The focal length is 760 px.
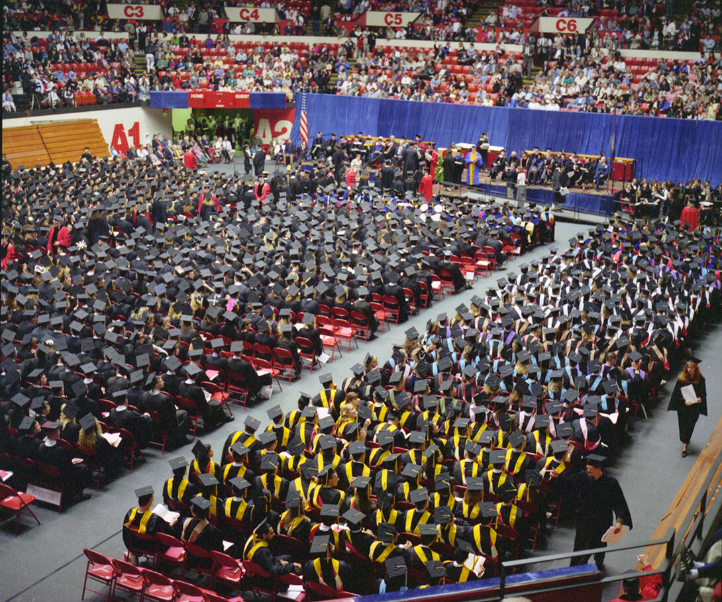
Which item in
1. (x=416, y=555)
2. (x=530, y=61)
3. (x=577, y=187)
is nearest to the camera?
(x=416, y=555)

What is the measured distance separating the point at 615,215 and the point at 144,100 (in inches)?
726

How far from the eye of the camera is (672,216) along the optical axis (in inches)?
785

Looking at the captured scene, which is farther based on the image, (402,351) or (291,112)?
(291,112)

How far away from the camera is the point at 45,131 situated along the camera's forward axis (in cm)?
2461

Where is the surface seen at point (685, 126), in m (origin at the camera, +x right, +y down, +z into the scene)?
(9.74, -5.22, 22.70)

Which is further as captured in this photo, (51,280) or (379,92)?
(379,92)

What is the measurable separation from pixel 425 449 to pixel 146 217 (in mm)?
11319

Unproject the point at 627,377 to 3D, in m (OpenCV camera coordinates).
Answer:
(3.43, 0.99, 9.73)

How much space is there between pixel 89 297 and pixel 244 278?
265 cm

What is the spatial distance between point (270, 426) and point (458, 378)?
2.69 metres

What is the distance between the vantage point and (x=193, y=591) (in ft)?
20.1

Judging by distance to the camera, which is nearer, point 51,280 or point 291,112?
point 51,280

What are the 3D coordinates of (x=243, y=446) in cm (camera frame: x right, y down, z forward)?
(-117, 145, 753)

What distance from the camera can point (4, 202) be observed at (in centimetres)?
1808

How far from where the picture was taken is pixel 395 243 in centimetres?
1571

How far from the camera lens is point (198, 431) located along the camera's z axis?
985 cm

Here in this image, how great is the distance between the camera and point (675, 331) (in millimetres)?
11586

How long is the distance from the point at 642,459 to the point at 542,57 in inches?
895

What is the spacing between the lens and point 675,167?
2317 centimetres

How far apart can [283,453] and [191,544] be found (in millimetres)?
1504

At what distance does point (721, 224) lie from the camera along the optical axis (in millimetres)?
20516

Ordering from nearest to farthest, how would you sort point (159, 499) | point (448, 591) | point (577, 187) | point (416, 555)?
point (448, 591)
point (416, 555)
point (159, 499)
point (577, 187)
